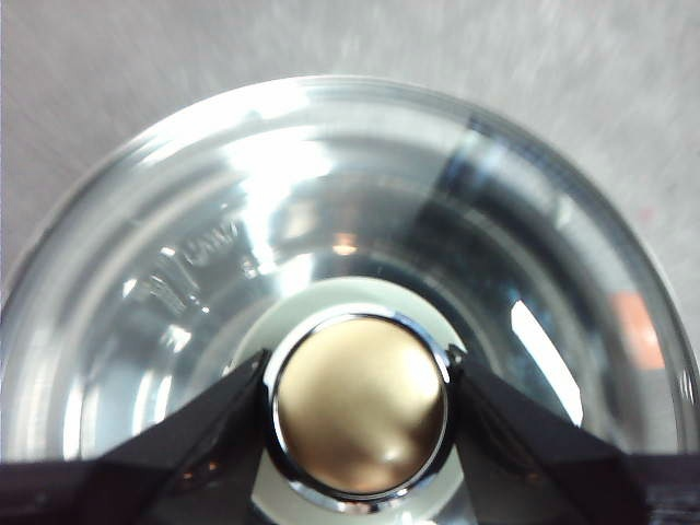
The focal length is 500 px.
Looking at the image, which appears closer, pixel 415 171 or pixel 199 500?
pixel 199 500

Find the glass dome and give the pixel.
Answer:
(220, 219)

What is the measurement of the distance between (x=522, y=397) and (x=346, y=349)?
37mm

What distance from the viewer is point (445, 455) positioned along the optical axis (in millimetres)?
104

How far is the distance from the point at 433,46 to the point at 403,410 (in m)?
0.402

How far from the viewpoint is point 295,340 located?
10.8 centimetres

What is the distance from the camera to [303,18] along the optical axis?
1.424 feet

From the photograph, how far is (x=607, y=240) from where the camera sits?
188 millimetres

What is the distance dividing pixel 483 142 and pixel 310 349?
0.132m

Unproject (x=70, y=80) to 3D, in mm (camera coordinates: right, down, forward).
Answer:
(-227, -144, 393)

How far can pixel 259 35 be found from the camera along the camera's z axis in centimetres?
42.4

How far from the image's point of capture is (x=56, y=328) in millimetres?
174

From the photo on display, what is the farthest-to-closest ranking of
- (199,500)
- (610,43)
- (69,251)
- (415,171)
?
(610,43) > (415,171) > (69,251) > (199,500)

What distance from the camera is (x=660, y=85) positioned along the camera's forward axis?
43.6cm

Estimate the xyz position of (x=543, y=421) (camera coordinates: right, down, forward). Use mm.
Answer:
(34, 29, 91)

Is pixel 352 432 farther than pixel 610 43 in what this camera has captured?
No

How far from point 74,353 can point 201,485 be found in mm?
122

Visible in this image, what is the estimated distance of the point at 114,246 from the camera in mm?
187
